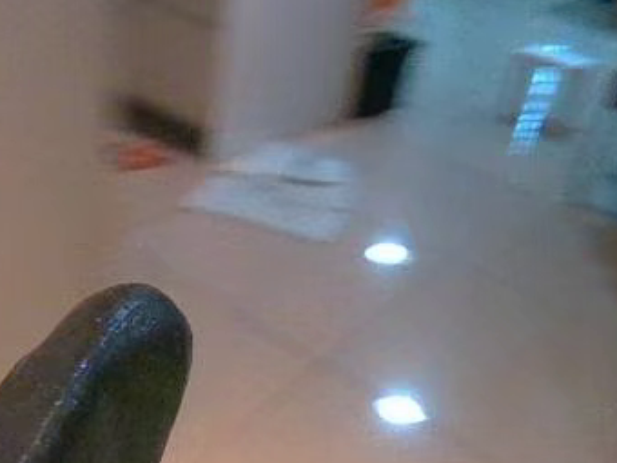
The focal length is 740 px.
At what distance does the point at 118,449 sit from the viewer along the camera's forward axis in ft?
0.264

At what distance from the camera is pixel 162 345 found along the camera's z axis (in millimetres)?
93

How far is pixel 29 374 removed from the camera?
0.074 m

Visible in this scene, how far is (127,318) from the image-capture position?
87 millimetres

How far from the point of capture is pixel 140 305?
9.1cm
